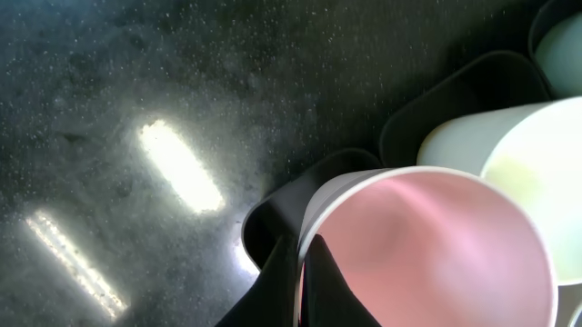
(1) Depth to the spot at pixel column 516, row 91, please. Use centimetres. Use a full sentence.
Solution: From the viewpoint of this photo, the spot at pixel column 516, row 91 is 18.4 cm away.
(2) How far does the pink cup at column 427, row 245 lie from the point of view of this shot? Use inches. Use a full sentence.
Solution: The pink cup at column 427, row 245 is at a depth of 5.7 in.
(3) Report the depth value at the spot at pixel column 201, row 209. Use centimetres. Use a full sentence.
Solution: The range from the camera to the spot at pixel column 201, row 209 is 20.6 cm.
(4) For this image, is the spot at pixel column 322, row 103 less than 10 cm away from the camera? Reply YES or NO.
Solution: NO.
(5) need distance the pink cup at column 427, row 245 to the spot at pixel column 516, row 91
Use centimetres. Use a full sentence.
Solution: distance from the pink cup at column 427, row 245 to the spot at pixel column 516, row 91 is roughly 12.1 cm
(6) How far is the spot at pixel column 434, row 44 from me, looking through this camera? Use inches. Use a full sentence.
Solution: Measured from the camera, the spot at pixel column 434, row 44 is 7.4 in away.
